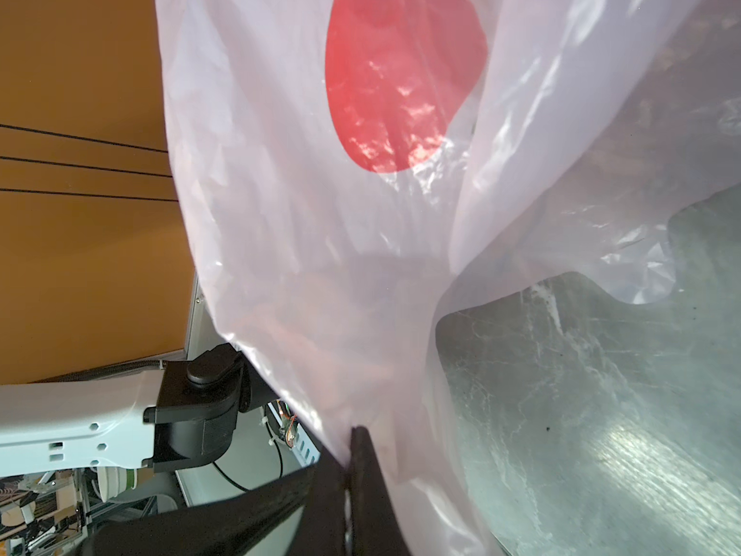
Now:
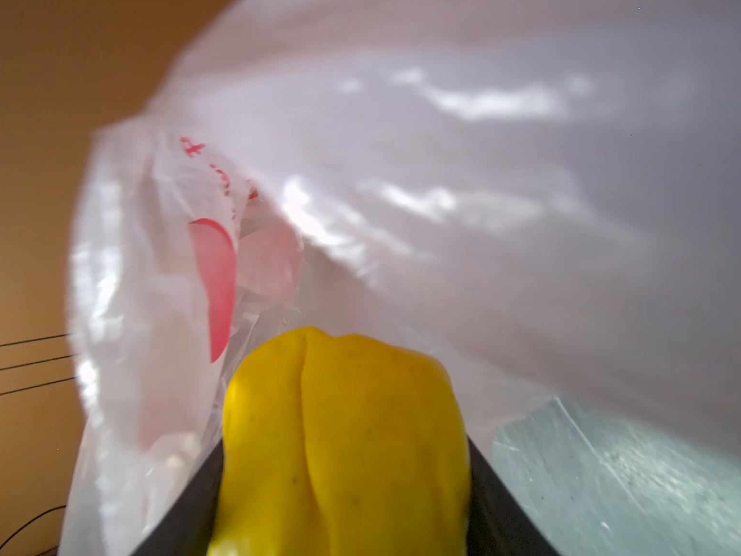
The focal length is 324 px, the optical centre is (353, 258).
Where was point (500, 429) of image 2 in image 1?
[645, 238]
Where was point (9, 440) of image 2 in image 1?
out of view
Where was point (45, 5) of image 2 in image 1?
out of view
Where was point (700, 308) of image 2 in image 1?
out of view
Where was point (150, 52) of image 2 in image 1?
out of view
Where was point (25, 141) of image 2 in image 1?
out of view
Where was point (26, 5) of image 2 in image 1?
out of view
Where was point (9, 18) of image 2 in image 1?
out of view
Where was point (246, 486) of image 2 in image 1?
moved
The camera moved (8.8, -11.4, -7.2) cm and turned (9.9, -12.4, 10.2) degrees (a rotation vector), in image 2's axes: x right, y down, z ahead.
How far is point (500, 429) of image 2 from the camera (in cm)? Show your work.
Match in image 1: (645, 238)
Lens distortion: small, but non-square pixels can throw off triangulation
Depth ≈ 20.4 cm
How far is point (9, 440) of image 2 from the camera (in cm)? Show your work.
Match in image 1: out of view, so can't triangulate
Depth ≈ 49.8 cm
